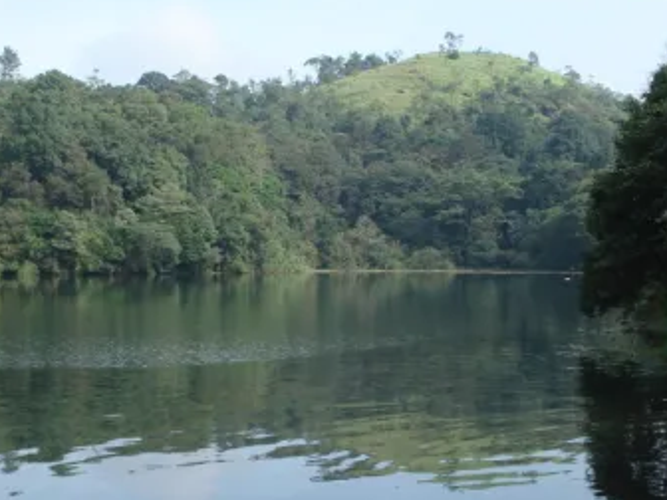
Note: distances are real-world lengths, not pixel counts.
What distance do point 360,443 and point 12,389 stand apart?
38.7 feet

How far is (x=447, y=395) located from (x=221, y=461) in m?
10.5

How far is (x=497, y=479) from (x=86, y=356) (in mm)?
23242

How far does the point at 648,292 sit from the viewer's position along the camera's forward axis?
5042 centimetres

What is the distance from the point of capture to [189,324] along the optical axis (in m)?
58.2

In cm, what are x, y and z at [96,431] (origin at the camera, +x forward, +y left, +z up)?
(2682, 481, -369)

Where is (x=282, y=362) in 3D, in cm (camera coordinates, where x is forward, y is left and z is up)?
(4147, 159, -354)

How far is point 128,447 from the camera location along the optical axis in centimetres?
2487

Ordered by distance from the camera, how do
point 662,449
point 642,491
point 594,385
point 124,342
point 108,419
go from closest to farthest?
point 642,491 < point 662,449 < point 108,419 < point 594,385 < point 124,342

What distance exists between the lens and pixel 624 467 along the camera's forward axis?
2214 cm

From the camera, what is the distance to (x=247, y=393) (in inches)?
1312

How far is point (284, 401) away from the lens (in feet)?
104

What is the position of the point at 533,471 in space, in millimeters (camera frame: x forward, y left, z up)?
(22092, -3384, -3755)

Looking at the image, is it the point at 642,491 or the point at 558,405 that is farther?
the point at 558,405

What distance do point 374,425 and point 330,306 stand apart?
46.8 meters

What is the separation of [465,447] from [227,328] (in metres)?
32.3

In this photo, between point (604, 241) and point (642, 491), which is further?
point (604, 241)

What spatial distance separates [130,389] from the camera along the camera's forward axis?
3382 cm

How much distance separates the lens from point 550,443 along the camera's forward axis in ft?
82.2

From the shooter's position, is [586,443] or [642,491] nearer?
[642,491]

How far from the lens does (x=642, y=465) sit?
22255 mm

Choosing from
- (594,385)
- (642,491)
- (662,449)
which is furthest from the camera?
(594,385)

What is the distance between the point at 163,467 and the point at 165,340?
2673 cm
